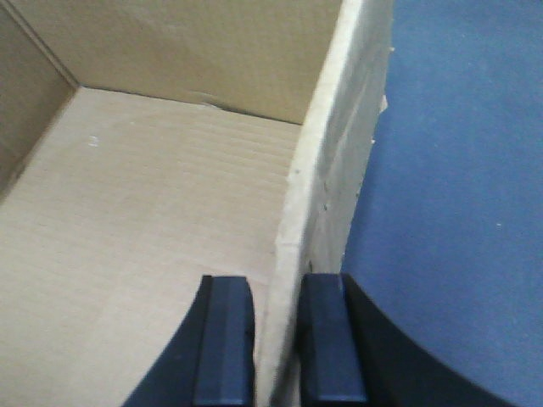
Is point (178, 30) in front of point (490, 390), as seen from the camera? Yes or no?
Yes
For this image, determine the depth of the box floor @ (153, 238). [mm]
307 millimetres
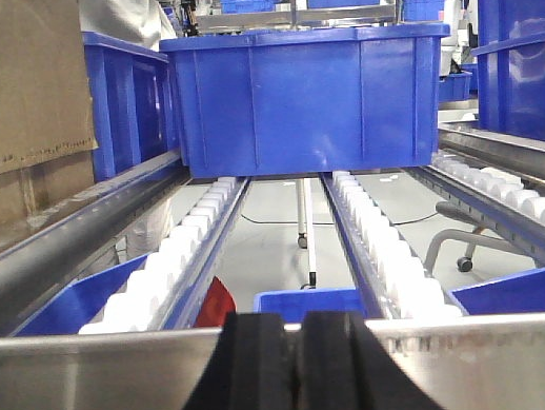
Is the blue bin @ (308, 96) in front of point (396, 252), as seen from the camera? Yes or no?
No
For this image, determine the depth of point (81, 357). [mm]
190 millimetres
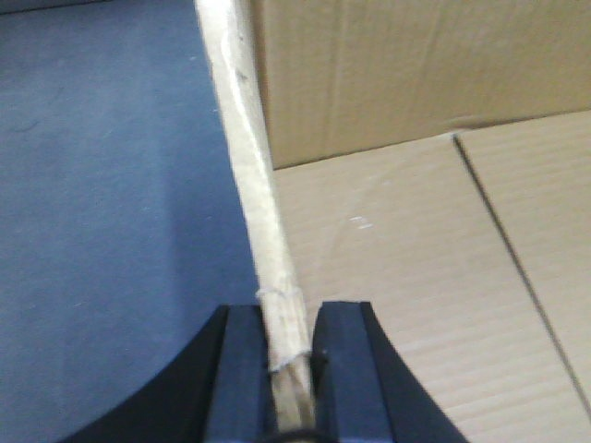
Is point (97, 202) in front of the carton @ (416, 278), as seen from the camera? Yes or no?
No
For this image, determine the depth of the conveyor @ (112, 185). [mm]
502 millimetres
